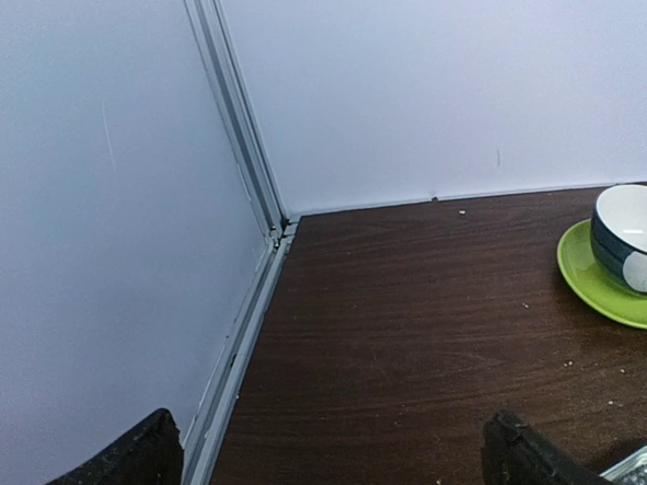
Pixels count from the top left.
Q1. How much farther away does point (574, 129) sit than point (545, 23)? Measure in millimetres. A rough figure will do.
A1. 60 mm, approximately.

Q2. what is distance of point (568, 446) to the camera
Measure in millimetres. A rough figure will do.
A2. 171 mm.

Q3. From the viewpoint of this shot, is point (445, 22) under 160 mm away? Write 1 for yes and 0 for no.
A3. 0

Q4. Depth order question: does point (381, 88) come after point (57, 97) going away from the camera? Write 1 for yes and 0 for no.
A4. 1

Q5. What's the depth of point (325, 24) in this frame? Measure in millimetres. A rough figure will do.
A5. Approximately 375 mm.

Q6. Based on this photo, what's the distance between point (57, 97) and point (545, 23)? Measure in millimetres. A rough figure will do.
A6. 480 mm or so.

